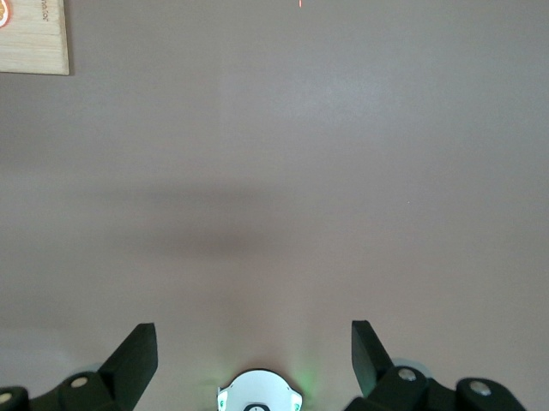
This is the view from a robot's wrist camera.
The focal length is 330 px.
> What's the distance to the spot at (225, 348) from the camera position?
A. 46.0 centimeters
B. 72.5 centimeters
B
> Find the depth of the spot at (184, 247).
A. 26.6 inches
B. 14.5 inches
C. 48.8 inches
A
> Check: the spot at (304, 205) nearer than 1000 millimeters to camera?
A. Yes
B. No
A
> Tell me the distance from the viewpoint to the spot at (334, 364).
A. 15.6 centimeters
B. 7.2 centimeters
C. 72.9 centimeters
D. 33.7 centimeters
C
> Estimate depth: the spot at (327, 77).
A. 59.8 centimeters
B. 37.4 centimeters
A
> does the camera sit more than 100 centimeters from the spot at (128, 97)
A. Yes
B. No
B
